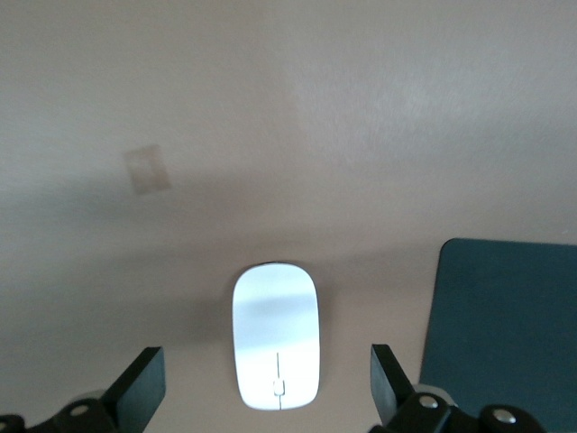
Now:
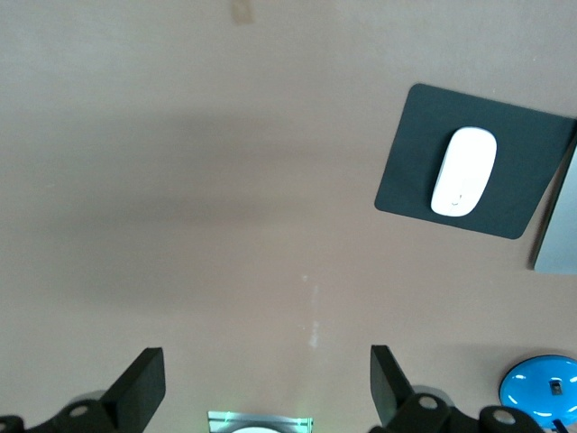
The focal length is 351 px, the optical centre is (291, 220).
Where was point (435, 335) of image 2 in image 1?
out of view
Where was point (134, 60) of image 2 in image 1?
out of view
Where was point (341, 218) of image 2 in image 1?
out of view
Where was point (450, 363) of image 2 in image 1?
out of view
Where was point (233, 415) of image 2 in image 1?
out of view
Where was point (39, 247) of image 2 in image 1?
out of view
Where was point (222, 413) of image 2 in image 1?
out of view
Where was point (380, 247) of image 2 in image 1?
out of view
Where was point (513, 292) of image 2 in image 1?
out of view
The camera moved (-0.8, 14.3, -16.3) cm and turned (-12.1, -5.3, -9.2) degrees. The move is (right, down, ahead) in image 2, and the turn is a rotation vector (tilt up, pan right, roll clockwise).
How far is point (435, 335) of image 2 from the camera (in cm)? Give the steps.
Same point in image 1: out of view, so can't triangulate
Depth: about 54.4 cm
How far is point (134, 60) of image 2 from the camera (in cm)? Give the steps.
Same point in image 1: out of view, so can't triangulate
Depth: about 41.1 cm
